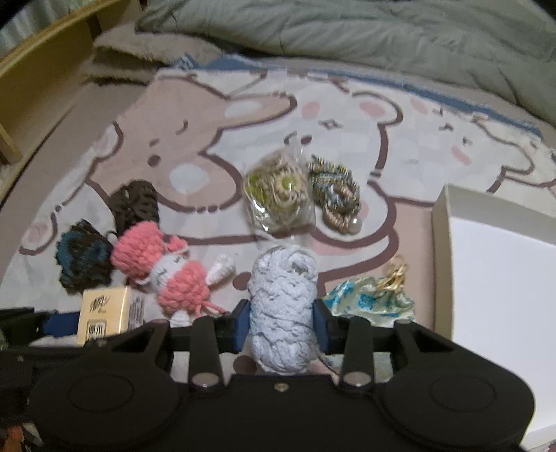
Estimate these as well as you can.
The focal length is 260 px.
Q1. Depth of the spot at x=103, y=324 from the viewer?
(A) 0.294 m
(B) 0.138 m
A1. B

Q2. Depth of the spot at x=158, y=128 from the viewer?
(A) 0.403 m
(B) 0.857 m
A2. A

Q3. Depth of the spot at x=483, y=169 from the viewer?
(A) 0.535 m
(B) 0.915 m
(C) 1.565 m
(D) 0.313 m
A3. D

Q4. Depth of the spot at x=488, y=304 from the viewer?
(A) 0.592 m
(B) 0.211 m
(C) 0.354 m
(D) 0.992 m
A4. B

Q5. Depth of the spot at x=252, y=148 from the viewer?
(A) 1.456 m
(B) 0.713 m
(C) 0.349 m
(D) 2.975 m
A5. C

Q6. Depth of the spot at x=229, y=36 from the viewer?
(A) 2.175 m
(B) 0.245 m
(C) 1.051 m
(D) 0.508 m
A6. D

